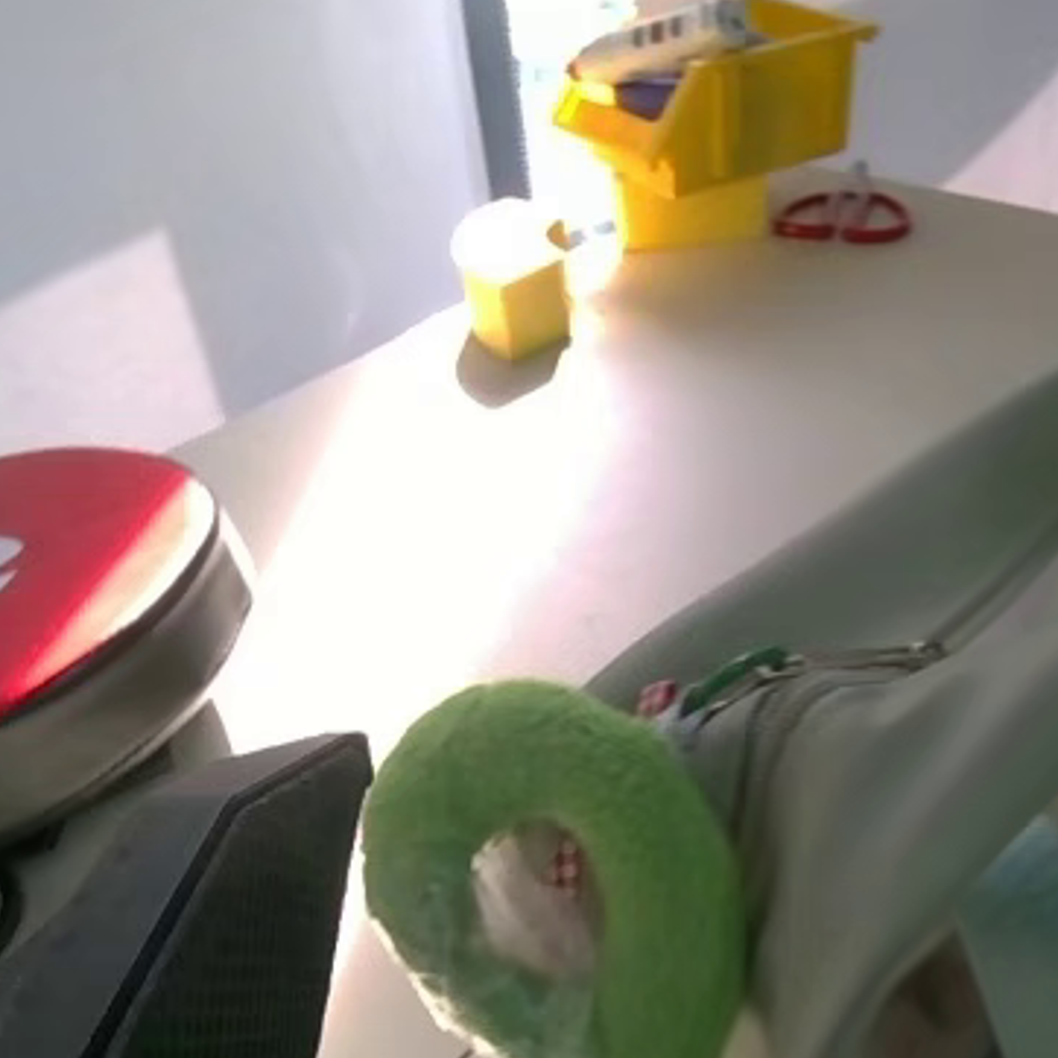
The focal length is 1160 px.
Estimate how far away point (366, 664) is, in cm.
44.5
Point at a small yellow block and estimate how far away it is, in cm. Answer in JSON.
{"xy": [512, 249], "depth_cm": 62.6}
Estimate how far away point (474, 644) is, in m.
0.45
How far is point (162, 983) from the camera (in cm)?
6.4
